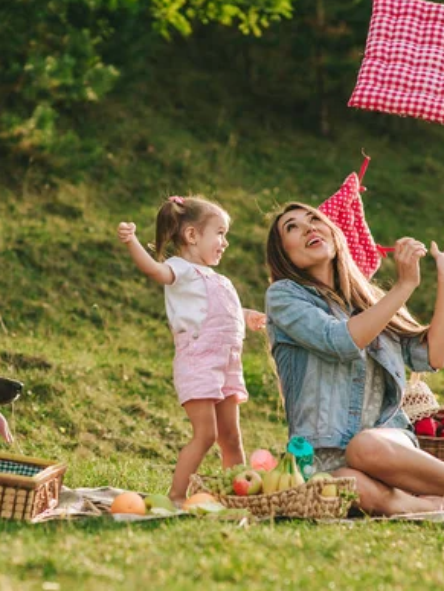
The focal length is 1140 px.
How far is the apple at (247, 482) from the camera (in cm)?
566.8
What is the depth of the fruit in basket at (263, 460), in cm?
602.9
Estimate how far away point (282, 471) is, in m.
5.656
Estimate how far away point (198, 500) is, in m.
5.568
